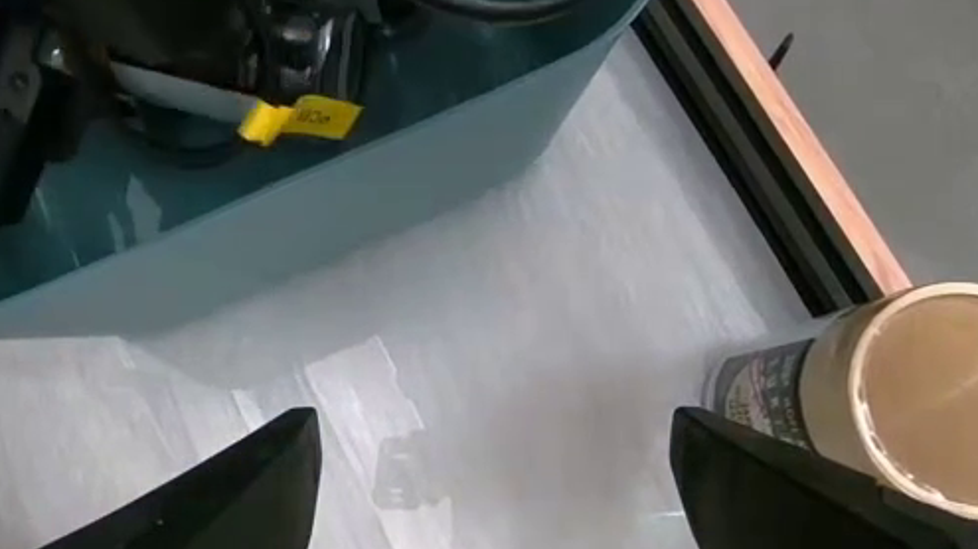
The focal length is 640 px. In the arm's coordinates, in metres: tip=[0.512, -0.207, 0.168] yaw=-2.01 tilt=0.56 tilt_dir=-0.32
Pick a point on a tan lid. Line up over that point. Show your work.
Tan lid: at (935, 421)
Where the gripper would land: (498, 443)
Gap right in the picture ≈ 0.111 m
Gap up in the picture ≈ 0.004 m
Picture right, in the arm's axes = (cos(yaw), sin(yaw)) = (cos(-2.01), sin(-2.01)) = (-0.425, -0.905)
Picture up, in the arm's axes = (-sin(yaw), cos(yaw)) = (0.905, -0.425)
Move = gap right × picture right + gap up × picture up = 0.111 × (-0.425, -0.905) + 0.004 × (0.905, -0.425) = (-0.044, -0.102) m
New position = tip + move = (0.512, -0.207) + (-0.044, -0.102) = (0.468, -0.309) m
Length of the move = √((-0.044)² + (-0.102)²) = 0.111 m
Lined up to begin with (within 0.02 m)? 0.111 ≥ 0.02, so no
